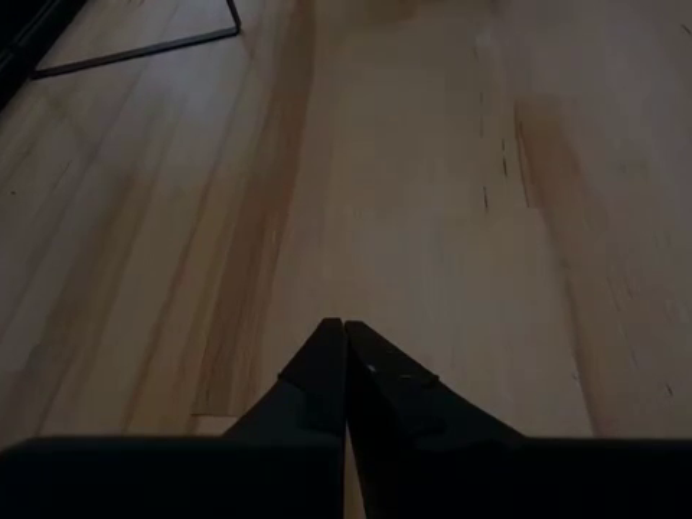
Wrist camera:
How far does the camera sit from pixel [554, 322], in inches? approximately 6.7 in
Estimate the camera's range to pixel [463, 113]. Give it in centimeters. approximately 24.6 cm
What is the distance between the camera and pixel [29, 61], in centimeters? approximately 39.5 cm
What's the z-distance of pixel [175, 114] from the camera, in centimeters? approximately 30.2 cm
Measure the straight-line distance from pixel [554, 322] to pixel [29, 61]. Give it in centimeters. approximately 46.6 cm
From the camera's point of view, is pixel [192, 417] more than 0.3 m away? no
